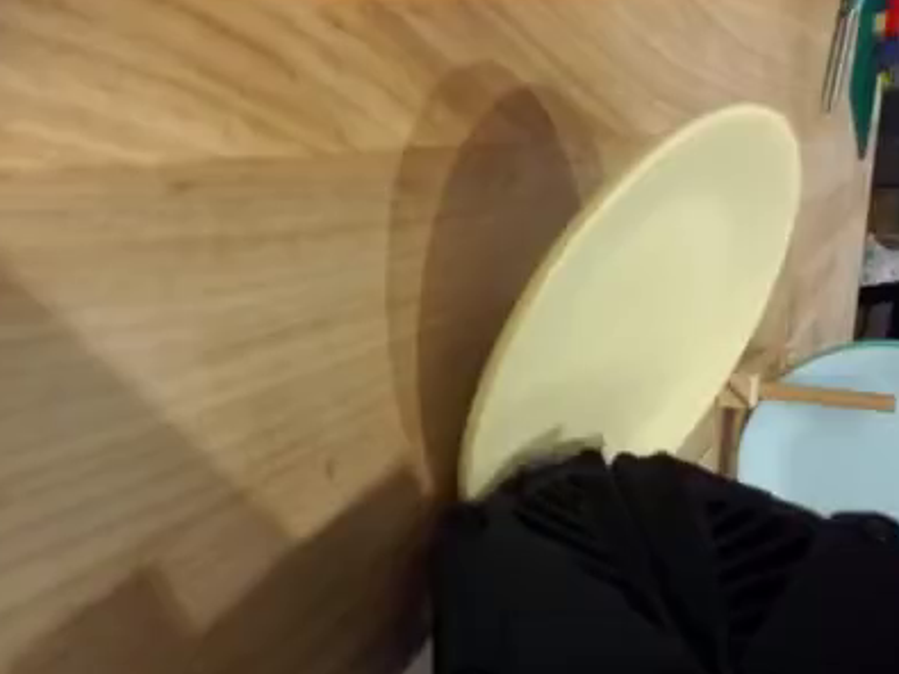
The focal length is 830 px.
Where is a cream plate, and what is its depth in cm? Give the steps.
Location: (640, 306)
Endpoints: (561, 442), (761, 108)
Apparent span = sqrt((761 - 561)**2 + (442 - 108)**2) = 389 px
Actual span ~ 8.0 cm
Distance from the camera = focal length * actual span / apparent span = 830 * 8.0 / 389 = 17.1 cm
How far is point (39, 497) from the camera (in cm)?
9.2
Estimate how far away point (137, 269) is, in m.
0.099
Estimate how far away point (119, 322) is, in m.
0.098
